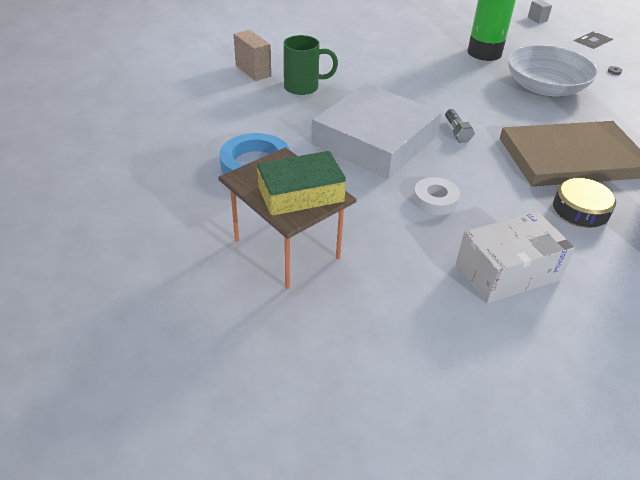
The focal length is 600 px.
The range from the camera to pixel <486, 23> is 1243 millimetres.
The card seen at <593, 40> appears at a camera distance of 1385 millimetres.
Along the camera's viewing axis, the can seen at <584, 203> is 883 millimetres out.
